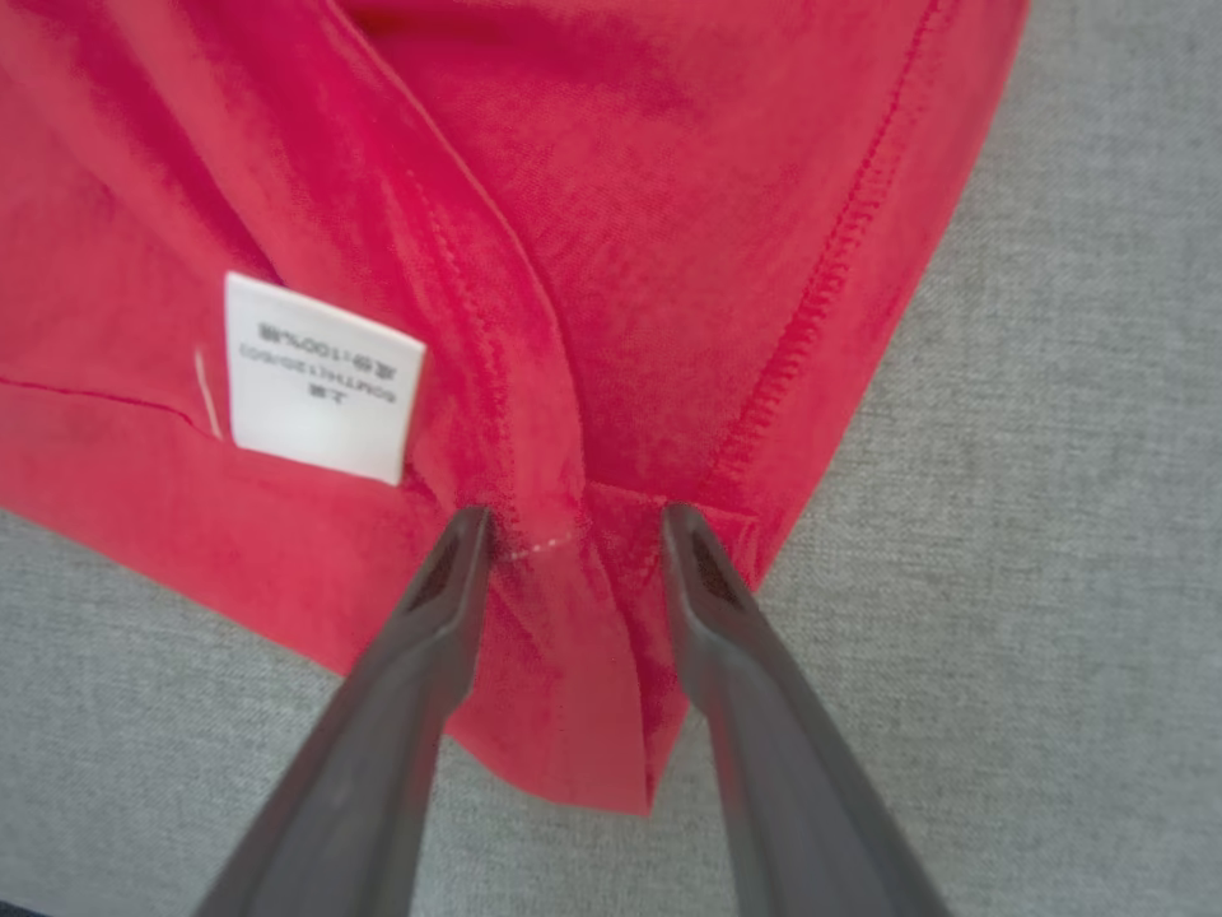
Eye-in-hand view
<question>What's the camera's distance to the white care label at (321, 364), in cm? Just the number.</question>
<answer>9.1</answer>
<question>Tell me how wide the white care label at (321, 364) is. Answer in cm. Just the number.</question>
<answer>2.8</answer>
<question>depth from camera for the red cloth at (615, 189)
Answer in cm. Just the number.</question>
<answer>11.2</answer>
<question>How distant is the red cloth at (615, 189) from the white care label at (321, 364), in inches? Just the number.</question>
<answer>2.4</answer>
